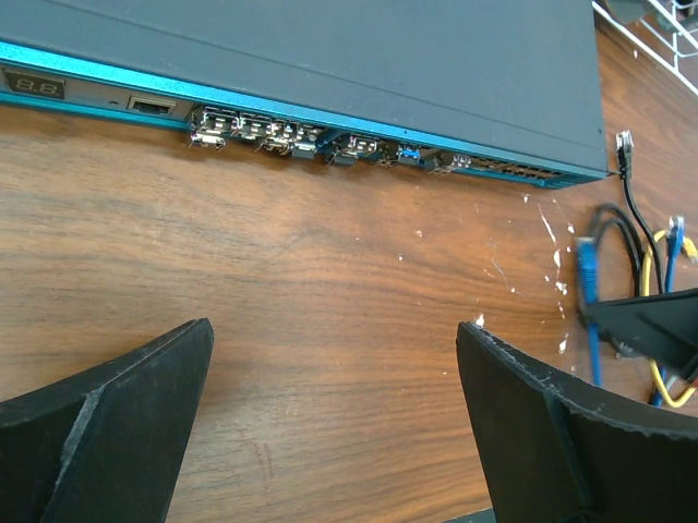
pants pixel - can't see any pants
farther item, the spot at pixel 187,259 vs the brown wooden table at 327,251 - the brown wooden table at 327,251
